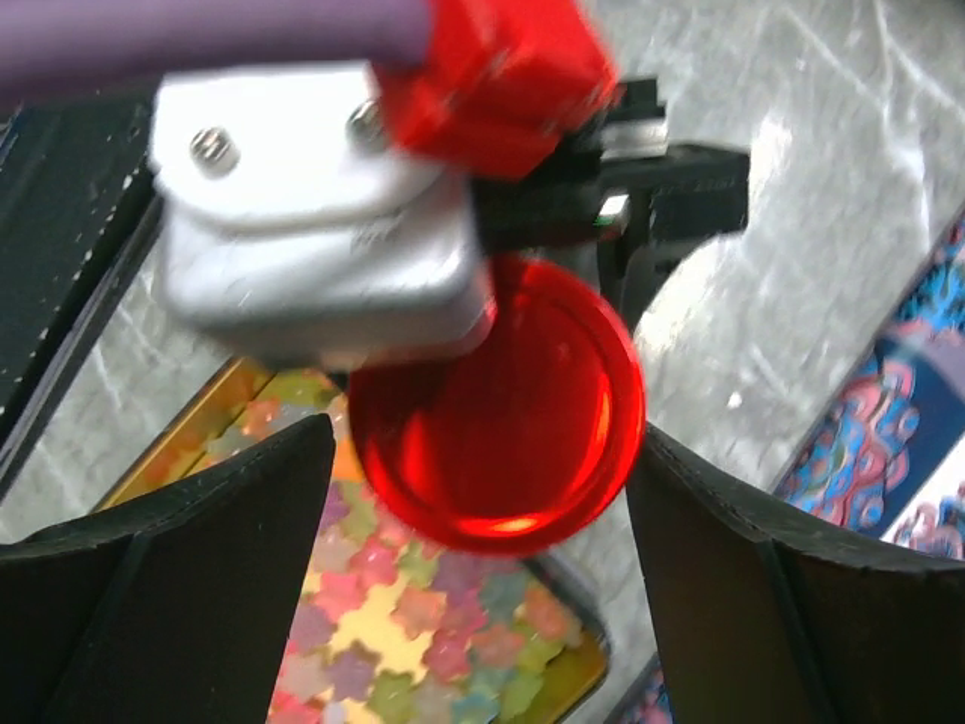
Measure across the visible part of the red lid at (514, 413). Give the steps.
Real span: about 6.1 cm
Endpoints: (392, 512), (623, 326)
Apparent span = sqrt((623 - 392)^2 + (512 - 326)^2) = 297 px
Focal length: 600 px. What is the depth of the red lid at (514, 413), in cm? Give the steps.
Distance from the camera = focal length * real span / apparent span = 600 * 6.1 / 297 = 12.3 cm
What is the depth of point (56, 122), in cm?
27.0
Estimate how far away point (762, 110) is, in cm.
24.6
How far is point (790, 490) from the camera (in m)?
0.23
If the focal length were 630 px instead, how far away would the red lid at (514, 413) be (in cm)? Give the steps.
Distance from the camera = focal length * real span / apparent span = 630 * 6.1 / 297 = 12.9 cm
